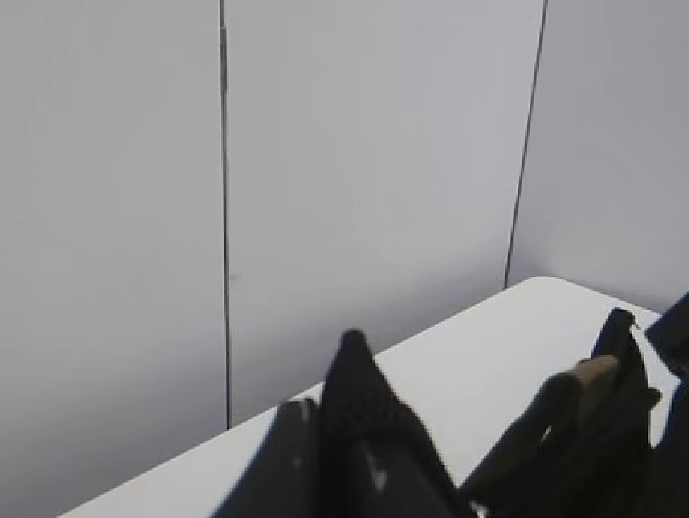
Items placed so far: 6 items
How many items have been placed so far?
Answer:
6 items have been placed so far.
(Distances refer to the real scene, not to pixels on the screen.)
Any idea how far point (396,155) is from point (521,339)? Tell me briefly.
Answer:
0.212 metres or so.
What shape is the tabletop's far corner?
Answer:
rounded
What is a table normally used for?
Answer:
It is used for putting things on or working at.
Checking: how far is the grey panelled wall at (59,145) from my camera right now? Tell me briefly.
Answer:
0.463 metres, roughly.
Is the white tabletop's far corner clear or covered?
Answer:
clear
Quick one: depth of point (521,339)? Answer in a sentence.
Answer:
It's 0.713 metres away.
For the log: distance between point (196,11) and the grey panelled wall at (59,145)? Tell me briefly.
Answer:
Somewhere around 0.133 metres.
